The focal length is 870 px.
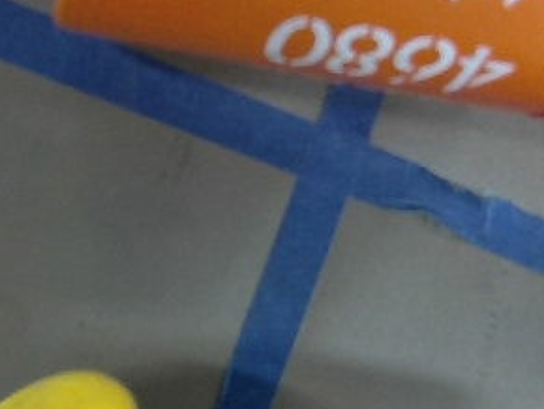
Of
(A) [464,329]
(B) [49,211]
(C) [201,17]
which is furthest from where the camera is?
(A) [464,329]

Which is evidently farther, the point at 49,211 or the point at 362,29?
the point at 49,211

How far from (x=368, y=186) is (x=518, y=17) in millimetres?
51

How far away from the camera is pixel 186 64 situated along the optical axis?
0.166 meters

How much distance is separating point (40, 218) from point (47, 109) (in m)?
0.020

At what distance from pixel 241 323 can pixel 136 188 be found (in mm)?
33

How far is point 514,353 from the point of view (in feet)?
0.609

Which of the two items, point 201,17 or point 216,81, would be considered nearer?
point 201,17

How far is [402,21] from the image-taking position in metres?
0.132

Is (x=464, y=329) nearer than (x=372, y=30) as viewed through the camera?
No

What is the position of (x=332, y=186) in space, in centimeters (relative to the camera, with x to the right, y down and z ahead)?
(1.2, -0.3, 17.4)

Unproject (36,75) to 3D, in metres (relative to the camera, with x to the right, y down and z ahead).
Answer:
(-0.043, -0.024, 0.158)

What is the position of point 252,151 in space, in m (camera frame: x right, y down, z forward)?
(-0.004, -0.010, 0.169)

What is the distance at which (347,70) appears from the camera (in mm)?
139

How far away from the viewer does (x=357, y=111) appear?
17.5 centimetres

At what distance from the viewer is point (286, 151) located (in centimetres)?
17.1

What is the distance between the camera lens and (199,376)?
16.7 cm

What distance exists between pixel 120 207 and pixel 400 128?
58mm

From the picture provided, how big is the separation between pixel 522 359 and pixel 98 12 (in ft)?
0.373

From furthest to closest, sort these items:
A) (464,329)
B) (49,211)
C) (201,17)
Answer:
(464,329) → (49,211) → (201,17)

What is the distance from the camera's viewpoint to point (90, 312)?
0.529ft

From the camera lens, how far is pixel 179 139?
16.5 centimetres

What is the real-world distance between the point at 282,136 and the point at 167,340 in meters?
0.045
